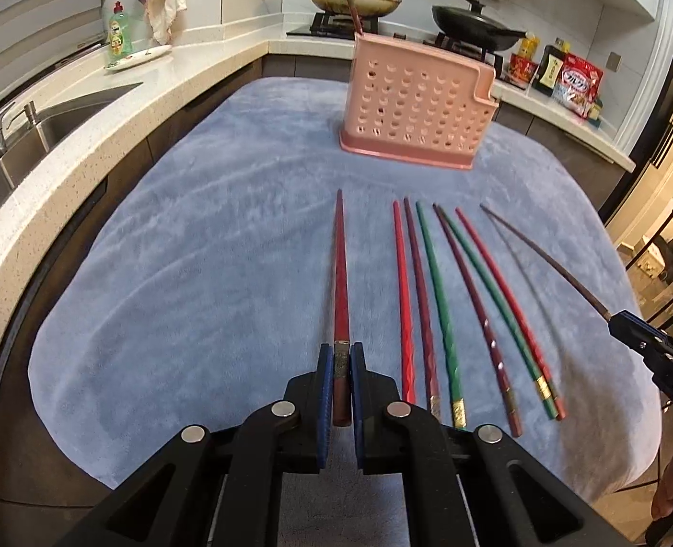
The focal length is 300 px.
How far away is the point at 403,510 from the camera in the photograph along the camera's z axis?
0.132 meters

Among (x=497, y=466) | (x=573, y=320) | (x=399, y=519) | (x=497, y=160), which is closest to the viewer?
(x=497, y=466)

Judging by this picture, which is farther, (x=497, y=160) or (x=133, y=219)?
(x=497, y=160)

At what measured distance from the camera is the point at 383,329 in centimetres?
20.7

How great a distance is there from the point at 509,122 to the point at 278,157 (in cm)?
75.9

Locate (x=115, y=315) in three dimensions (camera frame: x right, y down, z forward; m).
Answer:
(-0.169, 0.032, 0.177)

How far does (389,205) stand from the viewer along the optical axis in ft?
0.938

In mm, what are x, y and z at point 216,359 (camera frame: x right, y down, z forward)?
(-79, 56, 177)

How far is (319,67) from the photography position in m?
0.653

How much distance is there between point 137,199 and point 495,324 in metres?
0.365

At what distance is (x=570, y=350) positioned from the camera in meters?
0.211

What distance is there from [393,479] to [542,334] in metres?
0.185

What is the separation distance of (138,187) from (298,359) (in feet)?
0.849

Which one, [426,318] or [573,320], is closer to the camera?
[426,318]

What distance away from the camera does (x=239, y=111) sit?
0.387 m

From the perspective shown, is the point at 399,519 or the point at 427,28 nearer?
the point at 399,519

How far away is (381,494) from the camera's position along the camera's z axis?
0.139 meters

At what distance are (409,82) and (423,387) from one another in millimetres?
296

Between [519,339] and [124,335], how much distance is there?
31.4 cm

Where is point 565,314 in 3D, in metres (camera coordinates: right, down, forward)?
(0.236, 0.042, 0.235)

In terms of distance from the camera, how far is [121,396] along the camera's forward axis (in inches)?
5.84

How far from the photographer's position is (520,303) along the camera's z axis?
0.774 feet

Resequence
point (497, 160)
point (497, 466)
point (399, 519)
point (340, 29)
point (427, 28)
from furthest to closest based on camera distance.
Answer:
1. point (427, 28)
2. point (340, 29)
3. point (497, 160)
4. point (399, 519)
5. point (497, 466)
